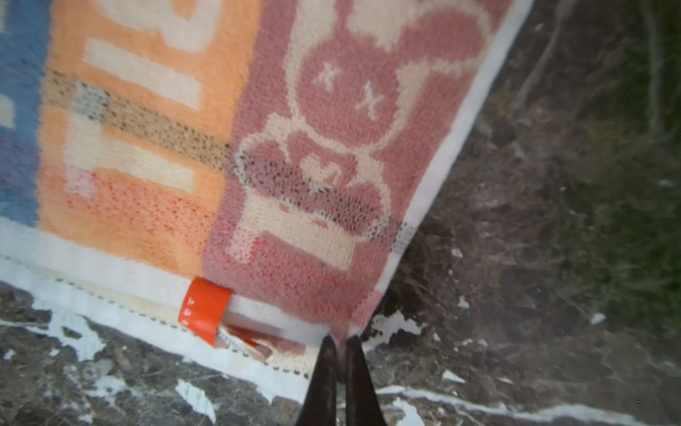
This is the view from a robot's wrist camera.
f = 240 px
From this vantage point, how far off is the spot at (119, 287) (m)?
0.096 meters
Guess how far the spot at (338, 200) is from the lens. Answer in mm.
82 millimeters
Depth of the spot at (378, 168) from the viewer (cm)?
7.9 centimeters
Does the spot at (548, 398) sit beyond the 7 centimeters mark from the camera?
yes
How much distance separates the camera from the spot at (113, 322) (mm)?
109 millimeters
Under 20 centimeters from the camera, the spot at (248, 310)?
yes
